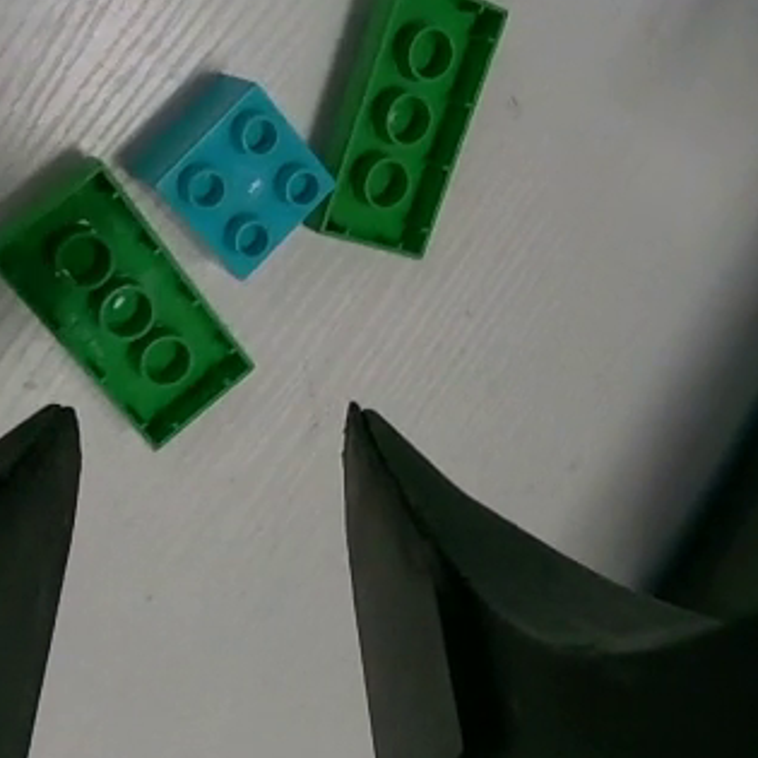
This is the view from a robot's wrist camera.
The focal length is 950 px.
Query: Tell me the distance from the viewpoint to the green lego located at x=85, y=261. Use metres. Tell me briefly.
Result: The green lego located at x=85, y=261 sits 0.207 metres from the camera.
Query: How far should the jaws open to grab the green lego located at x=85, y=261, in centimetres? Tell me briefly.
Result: The breadth of the green lego located at x=85, y=261 is about 3.1 centimetres.
